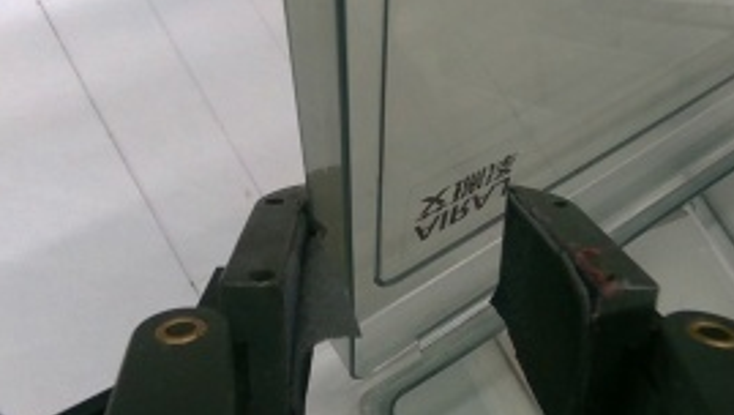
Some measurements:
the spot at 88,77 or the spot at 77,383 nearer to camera The spot at 77,383
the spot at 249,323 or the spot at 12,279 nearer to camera The spot at 249,323
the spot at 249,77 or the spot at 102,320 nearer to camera The spot at 102,320
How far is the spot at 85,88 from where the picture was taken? 177 millimetres
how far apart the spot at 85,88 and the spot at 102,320 71 millimetres
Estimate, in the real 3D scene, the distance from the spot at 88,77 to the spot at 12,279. 64 millimetres
